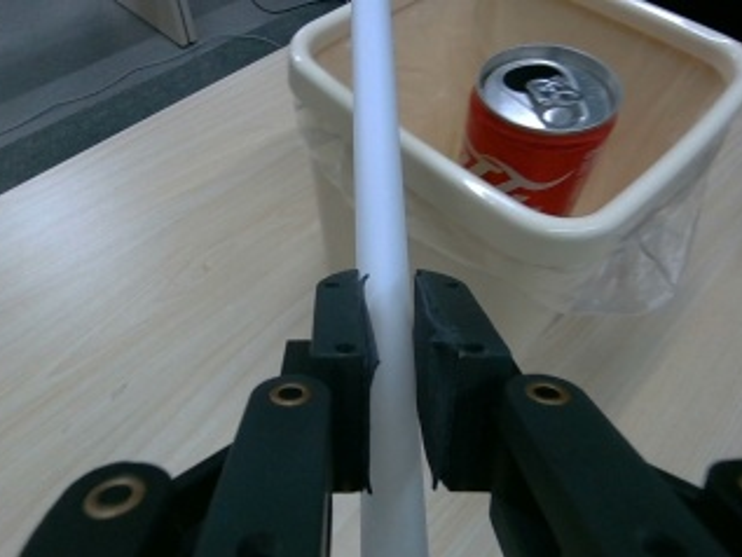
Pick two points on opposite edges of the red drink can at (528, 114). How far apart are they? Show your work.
Real span ≈ 5.2 cm
Endpoints: (476, 88), (597, 149)
Span in the image = √((597 - 476)² + (149 - 88)²) = 136 px
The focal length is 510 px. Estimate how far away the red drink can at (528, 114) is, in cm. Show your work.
Distance = focal length × real span / span in the image = 510 × 5.2 / 136 = 19.5 cm
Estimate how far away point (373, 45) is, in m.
0.155
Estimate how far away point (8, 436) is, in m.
0.274
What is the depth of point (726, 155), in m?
0.396
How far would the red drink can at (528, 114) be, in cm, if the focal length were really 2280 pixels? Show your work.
Distance = focal length × real span / span in the image = 2280 × 5.2 / 136 = 87.2 cm
